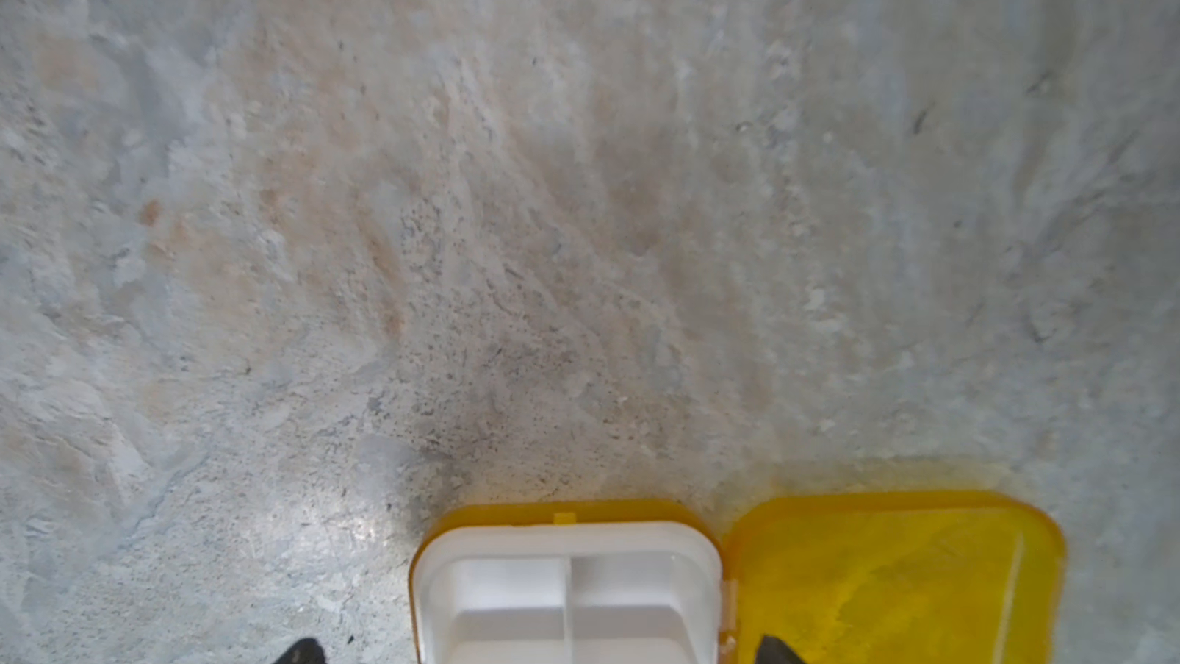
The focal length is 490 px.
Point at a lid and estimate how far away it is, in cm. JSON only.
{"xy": [907, 587], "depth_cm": 12.0}
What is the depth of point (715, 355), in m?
0.111
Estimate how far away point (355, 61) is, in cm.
10.0
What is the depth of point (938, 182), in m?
0.102
